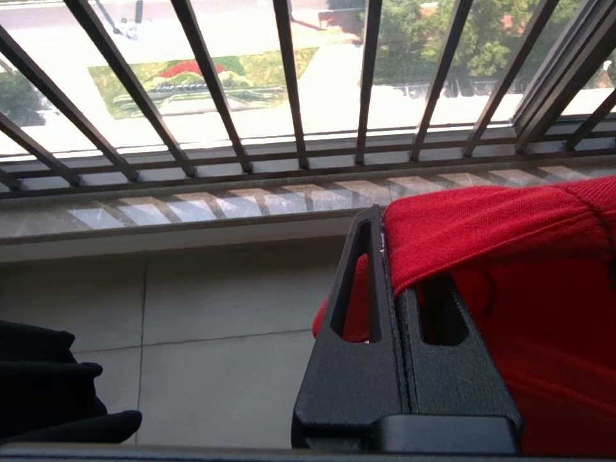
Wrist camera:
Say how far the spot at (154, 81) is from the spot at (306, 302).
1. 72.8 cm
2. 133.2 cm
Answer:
1
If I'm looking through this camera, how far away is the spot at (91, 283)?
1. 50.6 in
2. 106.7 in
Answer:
1
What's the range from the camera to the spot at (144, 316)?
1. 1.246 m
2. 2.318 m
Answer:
1
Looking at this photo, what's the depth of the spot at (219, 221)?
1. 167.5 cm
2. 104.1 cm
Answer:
2
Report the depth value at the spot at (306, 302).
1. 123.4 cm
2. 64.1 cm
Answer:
1
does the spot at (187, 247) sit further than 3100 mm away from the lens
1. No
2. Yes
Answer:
1
